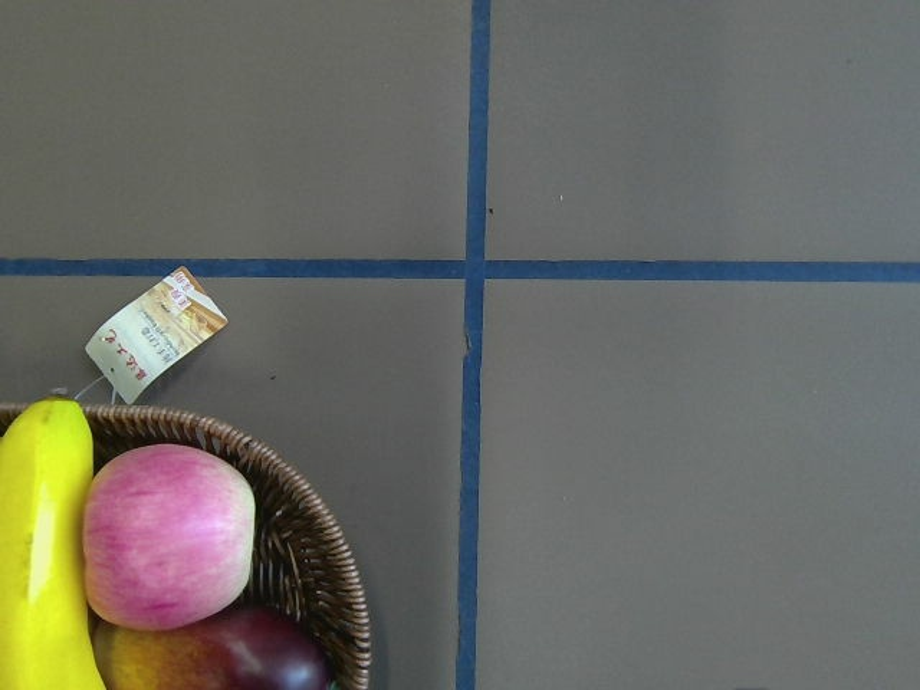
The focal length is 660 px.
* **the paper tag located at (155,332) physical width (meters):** 0.043
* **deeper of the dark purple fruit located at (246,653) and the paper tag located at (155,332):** paper tag
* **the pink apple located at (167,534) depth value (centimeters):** 28.2
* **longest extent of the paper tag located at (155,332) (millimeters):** 72
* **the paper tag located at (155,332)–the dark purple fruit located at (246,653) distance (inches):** 6.9
